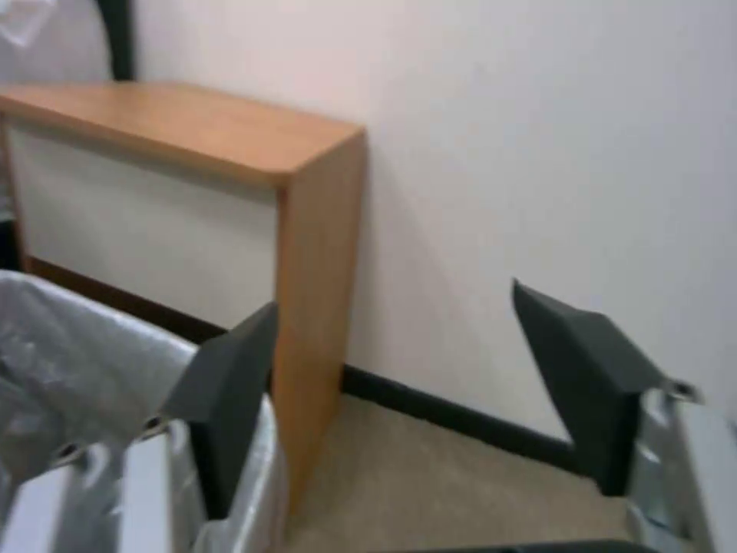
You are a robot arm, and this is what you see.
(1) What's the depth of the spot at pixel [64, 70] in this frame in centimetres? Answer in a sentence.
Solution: Measured from the camera, the spot at pixel [64, 70] is 62.1 cm away.
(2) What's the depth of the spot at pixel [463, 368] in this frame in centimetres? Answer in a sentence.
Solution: Measured from the camera, the spot at pixel [463, 368] is 77.9 cm away.
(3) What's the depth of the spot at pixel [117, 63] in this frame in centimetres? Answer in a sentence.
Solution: Measured from the camera, the spot at pixel [117, 63] is 75.0 cm away.
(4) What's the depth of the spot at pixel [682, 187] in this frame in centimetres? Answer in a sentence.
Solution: Measured from the camera, the spot at pixel [682, 187] is 58.9 cm away.
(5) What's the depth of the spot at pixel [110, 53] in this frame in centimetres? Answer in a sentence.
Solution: Measured from the camera, the spot at pixel [110, 53] is 73.2 cm away.
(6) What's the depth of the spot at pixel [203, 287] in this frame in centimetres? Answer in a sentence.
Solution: Measured from the camera, the spot at pixel [203, 287] is 45.0 cm away.
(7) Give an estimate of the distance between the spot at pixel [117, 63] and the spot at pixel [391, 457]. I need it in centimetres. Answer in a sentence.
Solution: Taking depth into account, the spot at pixel [117, 63] and the spot at pixel [391, 457] are 81.5 cm apart.
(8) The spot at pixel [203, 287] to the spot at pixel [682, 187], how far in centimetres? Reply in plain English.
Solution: Straight-line distance, the spot at pixel [203, 287] to the spot at pixel [682, 187]: 72.3 cm.
